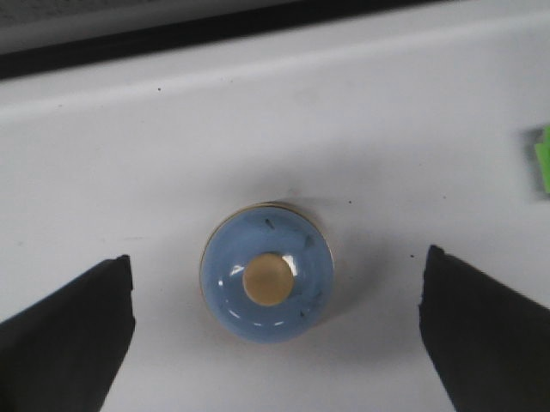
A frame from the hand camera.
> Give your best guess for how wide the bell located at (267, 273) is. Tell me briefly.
59 millimeters wide.
